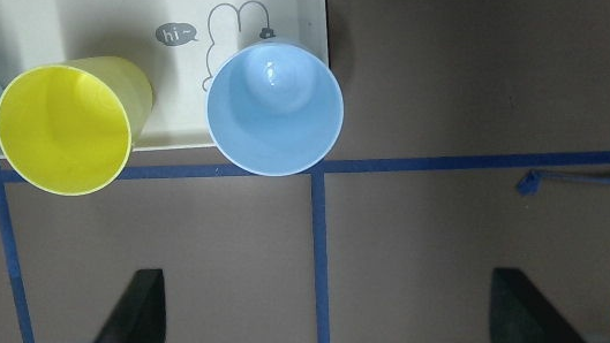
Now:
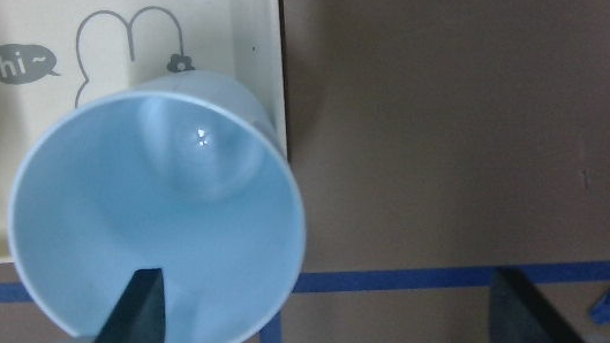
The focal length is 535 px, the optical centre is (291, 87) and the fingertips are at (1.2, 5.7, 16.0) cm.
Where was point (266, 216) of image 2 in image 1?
[320, 115]
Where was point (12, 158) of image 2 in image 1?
[169, 88]
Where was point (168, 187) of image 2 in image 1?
[261, 105]
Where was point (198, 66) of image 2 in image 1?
[278, 34]
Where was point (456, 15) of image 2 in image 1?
[430, 3]
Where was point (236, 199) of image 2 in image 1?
[301, 111]
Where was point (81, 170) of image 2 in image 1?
[224, 89]
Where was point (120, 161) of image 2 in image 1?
[238, 88]
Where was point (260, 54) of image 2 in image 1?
[313, 27]
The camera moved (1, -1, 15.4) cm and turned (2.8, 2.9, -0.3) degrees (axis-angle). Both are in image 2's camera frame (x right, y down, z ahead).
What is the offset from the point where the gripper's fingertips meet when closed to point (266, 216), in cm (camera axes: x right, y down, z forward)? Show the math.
Same point in image 1: (320, 115)
Lens distortion: small
Corrected for the turn = (320, 115) rotated by (-2.8, -2.9, 0.3) degrees = (293, 141)
Shift in y = 141 - 216 = -75 px
Pixels from centre = 141 - 87 = 54 px
Depth = (focal length × move down - pixels from centre × move ahead) / shift = (535 × (-1) - 54 × 15.4) / (-75) = (-535 - 831.6) / (-75) = -1366.6 / (-75) = 18.2 cm
Right of the camera = (x - centre x) × depth / focal length = (266 - 291) × 18.2 / 535 = -0.9 cm
Down from the camera = (y - centre y) × depth / focal length = (216 - 87) × 18.2 / 535 = 4.4 cm
From the fingertips = (right, down, depth) - fingertips = (-0.9, 4.4, 18.2) - (1.2, 5.7, 16.0) = (-2.1, -1.3, 2.2) cm
Between the fingers? no
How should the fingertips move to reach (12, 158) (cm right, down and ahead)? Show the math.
Same point in image 1: (169, 88)
Lens distortion: small
Corrected for the turn = (169, 88) rotated by (-2.8, -2.9, 0.3) degrees = (140, 114)
Shift in x = 140 - 12 = 128 px
Pixels from centre = 140 - 291 = -151 px
Depth = (focal length × move right - pixels from centre × move ahead) / shift = (535 × 1 - (-151) × 15.4) / 128 = (535 - (-2325.4)) / 128 = 2860.4 / 128 = 22.3 cm
Right of the camera = (x - centre x) × depth / focal length = (12 - 291) × 22.3 / 535 = -11.6 cm
Down from the camera = (y - centre y) × depth / focal length = (158 - 87) × 22.3 / 535 = 3.0 cm
From the fingertips = (right, down, depth) - fingertips = (-11.6, 3.0, 22.3) - (1.2, 5.7, 16.0) = (-12.8, -2.7, 6.3) cm
Between the fingers? no
